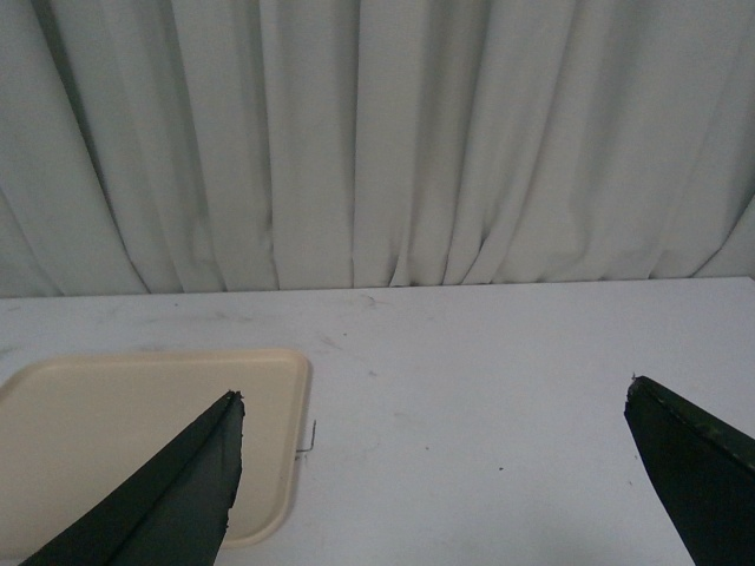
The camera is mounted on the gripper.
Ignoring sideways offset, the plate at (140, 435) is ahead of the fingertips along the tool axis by 8.9 inches.
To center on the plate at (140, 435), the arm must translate left.
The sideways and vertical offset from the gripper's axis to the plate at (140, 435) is 8.9 inches left and 10.3 inches down.
